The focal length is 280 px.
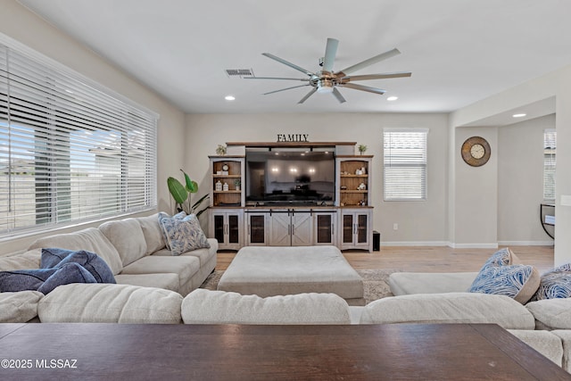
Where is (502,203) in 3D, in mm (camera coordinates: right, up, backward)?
(4268, -263, -5598)

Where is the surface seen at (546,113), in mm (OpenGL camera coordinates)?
(3868, 1137, -4223)

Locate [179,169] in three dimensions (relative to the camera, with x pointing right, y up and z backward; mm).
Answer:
(-1999, 405, -5387)

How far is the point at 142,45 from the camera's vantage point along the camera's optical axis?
109 inches

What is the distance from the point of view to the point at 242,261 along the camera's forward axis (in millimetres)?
2953

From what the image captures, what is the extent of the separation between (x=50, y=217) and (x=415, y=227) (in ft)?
18.4

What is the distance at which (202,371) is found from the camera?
659mm

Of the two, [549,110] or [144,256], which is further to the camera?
[549,110]

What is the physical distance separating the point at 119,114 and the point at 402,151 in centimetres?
488

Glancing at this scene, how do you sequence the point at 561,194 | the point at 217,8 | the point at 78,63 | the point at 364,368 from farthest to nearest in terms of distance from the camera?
the point at 561,194, the point at 78,63, the point at 217,8, the point at 364,368

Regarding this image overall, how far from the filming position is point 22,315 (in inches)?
41.3

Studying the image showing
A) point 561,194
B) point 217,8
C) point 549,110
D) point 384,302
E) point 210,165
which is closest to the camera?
point 384,302

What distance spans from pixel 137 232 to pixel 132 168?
115 cm

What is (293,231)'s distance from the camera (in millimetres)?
5156

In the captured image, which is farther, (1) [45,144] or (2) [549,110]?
(2) [549,110]

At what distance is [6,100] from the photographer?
202 cm

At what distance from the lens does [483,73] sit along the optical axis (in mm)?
3490

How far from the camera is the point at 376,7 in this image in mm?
2152

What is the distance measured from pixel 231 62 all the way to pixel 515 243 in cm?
618

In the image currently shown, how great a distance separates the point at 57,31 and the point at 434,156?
19.4 ft

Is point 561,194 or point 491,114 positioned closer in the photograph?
point 561,194

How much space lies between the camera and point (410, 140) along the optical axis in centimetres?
565

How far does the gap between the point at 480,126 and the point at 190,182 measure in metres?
5.36
